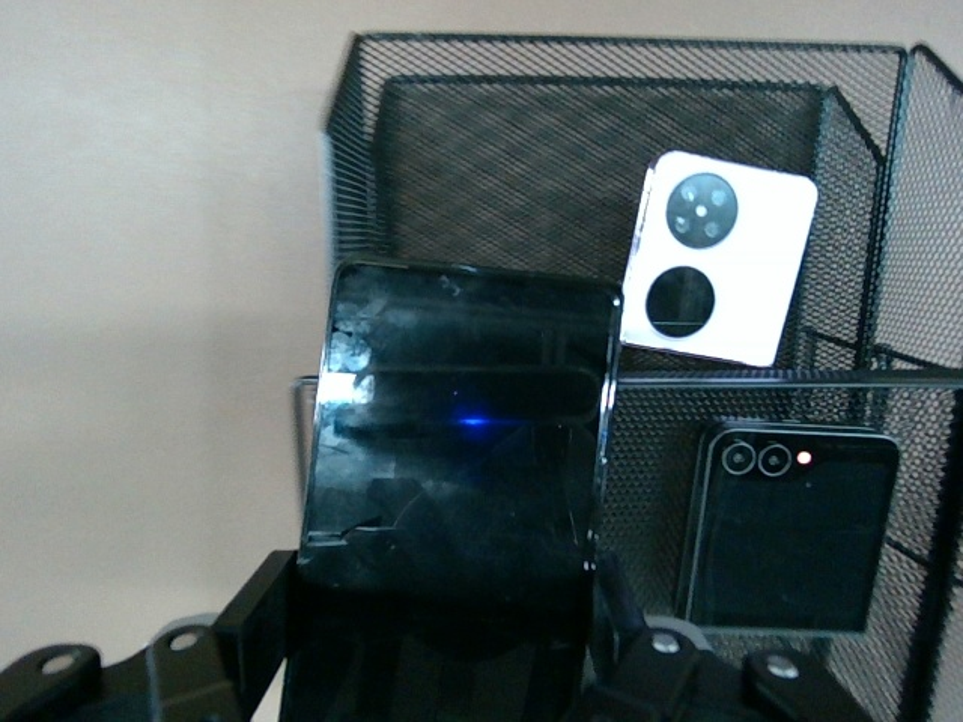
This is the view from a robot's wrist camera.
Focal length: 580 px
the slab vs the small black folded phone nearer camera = the slab
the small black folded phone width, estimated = 7 centimeters
